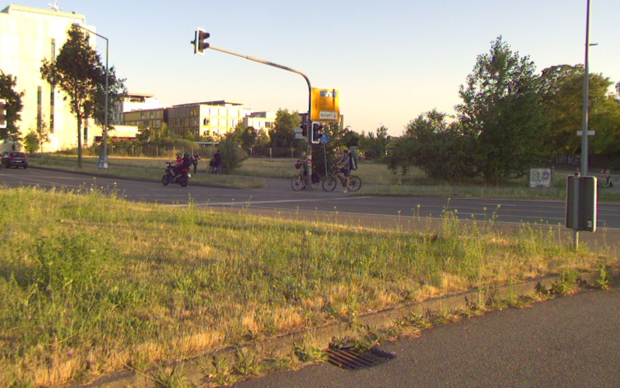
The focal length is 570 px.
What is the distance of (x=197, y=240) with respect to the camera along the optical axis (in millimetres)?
8338

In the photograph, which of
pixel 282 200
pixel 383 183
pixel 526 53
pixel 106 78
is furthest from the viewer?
pixel 106 78

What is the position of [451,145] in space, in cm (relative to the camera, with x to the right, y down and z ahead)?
(762, -258, 3208)

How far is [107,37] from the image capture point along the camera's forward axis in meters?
39.4

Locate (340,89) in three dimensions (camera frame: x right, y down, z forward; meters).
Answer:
(1.39, -4.78, 27.18)

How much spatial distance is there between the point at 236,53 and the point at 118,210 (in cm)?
1291

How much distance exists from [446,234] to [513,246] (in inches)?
38.8

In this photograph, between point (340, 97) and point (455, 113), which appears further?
point (455, 113)

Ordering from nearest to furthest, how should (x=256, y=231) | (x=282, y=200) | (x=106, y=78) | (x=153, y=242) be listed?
(x=153, y=242), (x=256, y=231), (x=282, y=200), (x=106, y=78)

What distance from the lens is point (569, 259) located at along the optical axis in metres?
7.80

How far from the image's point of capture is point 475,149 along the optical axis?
32.2 meters

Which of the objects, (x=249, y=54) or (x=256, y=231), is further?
(x=249, y=54)

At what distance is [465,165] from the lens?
3347cm

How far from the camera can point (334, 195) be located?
74.9 ft

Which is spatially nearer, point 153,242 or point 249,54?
point 153,242

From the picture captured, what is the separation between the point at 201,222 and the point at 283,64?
1602 cm

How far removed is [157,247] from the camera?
299 inches

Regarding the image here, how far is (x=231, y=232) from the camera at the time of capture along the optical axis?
8.88 m

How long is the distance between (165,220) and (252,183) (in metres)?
18.3

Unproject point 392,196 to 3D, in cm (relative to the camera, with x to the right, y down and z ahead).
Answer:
(306, 8, 2212)

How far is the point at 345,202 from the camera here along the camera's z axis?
1950 centimetres

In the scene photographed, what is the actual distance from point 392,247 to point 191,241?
2.82 metres

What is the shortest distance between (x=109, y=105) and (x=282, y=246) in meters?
40.1
